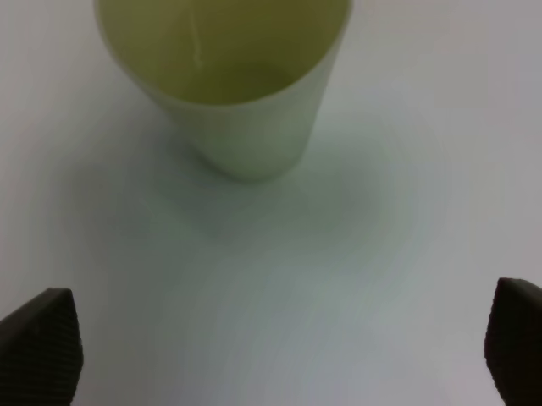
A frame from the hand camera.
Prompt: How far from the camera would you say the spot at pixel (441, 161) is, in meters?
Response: 0.25 m

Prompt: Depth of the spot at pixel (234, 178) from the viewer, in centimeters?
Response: 25 cm

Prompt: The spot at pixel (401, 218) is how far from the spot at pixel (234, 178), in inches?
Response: 3 in

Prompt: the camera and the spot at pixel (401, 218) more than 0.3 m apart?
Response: No

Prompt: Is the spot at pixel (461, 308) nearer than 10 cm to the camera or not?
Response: No

